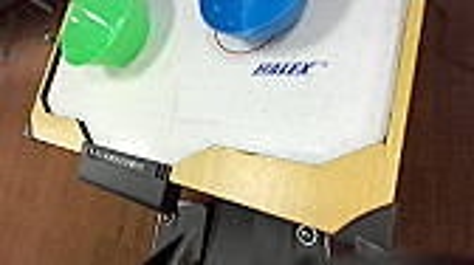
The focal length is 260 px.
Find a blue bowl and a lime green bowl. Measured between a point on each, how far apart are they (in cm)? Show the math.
Blue bowl: pixel (252, 21), depth ~ 36.2 cm
Lime green bowl: pixel (105, 32), depth ~ 55.7 cm
Difference in the image plane ~ 31.4 cm
Depth difference = 55.7 - 36.2 = 19.5 cm
Straight-line distance = sqrt(difference in the image plane**2 + depth difference**2) = sqrt(31.4**2 + 19.5**2) = 37.0 cm
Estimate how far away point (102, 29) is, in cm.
55.6
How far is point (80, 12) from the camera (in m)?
0.542
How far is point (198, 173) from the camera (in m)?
0.355
